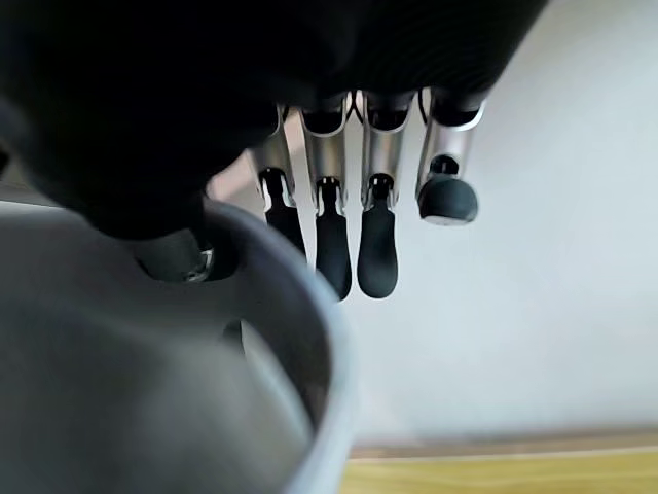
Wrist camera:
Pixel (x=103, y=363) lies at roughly 12.4 cm from the camera.
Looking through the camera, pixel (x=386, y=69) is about 6.1 cm away.
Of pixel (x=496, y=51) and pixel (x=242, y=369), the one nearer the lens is pixel (x=496, y=51).
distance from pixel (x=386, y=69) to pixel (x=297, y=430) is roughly 11.5 cm
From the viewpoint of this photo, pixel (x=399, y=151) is 12.5 cm away.
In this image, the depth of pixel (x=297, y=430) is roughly 11.7 cm.
